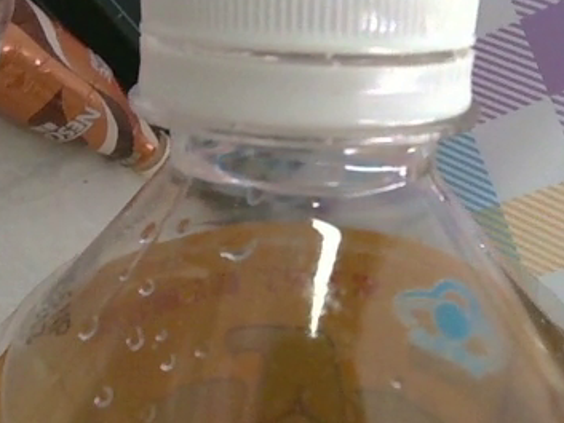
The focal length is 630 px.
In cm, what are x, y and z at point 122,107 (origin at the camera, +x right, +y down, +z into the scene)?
(-9.8, -6.4, 38.5)

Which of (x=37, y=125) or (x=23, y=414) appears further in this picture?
(x=37, y=125)

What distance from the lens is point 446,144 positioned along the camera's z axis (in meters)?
0.700

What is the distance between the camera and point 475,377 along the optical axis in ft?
0.205

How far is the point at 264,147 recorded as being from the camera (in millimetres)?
67

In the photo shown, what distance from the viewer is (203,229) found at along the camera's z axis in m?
0.069

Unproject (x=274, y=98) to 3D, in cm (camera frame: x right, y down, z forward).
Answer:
(-0.1, -1.2, 6.5)

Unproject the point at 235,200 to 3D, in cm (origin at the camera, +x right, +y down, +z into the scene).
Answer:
(-0.5, -0.1, 6.9)

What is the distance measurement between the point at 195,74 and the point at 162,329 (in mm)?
27

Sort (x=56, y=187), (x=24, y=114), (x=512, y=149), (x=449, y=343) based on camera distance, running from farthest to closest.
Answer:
(x=512, y=149)
(x=56, y=187)
(x=24, y=114)
(x=449, y=343)

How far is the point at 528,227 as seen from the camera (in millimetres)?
670

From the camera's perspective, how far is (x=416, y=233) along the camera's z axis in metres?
0.069

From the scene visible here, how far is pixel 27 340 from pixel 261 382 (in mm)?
28

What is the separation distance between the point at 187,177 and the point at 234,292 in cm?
1.6

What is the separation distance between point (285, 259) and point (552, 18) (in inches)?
26.23

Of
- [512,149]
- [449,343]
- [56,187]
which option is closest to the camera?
[449,343]

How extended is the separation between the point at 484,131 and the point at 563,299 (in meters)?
0.197

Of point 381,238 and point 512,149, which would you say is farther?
point 512,149

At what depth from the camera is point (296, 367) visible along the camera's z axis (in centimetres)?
6.0

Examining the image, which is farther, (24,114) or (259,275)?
(24,114)

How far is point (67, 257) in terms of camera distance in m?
0.377

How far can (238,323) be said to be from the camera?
0.062 m
